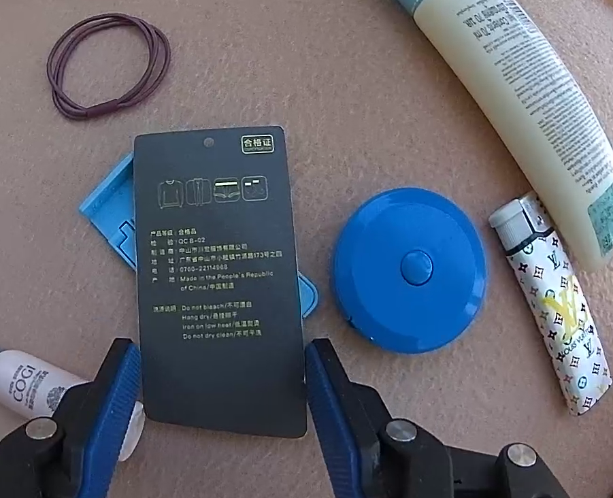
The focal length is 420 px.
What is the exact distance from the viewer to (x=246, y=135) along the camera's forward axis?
0.426ft

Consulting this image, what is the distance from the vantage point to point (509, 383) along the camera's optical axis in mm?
131

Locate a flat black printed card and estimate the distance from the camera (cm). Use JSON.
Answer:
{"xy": [218, 273], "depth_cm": 12.3}

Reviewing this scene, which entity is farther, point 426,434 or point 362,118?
point 362,118

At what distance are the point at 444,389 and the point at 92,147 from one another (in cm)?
15.0

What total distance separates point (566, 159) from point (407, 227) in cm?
6.4

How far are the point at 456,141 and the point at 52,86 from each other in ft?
0.52

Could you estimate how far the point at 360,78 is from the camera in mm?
146

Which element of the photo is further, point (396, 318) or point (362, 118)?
point (362, 118)

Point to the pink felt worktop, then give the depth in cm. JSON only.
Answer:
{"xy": [286, 55], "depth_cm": 14.6}

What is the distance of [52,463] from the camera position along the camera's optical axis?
6.2 cm

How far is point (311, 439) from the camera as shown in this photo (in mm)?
124

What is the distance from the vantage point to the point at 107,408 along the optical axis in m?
0.08

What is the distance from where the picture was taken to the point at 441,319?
4.72 inches

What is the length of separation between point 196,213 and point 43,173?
66 mm

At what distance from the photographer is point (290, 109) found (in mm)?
142

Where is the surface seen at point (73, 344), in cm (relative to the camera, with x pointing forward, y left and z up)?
(12.3, 7.7, -3.3)

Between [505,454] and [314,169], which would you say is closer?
[505,454]

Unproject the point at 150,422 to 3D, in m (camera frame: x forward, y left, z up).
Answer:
(0.121, 0.048, -0.057)
